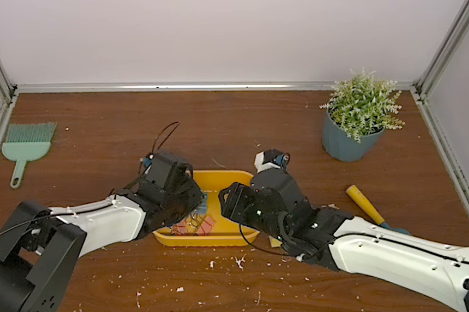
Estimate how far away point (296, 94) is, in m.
1.229
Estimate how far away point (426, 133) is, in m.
1.146
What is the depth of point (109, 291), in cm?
87.9
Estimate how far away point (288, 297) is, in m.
0.869
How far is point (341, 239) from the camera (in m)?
0.590
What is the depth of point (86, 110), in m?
1.203
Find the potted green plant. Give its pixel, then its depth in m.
(360, 108), 0.957 m
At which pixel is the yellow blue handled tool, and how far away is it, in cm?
(353, 191), 99.7 cm
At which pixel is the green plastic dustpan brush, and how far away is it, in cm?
(25, 142), 112.2 cm
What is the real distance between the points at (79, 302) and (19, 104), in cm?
60.4
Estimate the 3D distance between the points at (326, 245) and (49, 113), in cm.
85.3
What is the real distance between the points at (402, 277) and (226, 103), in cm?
74.6
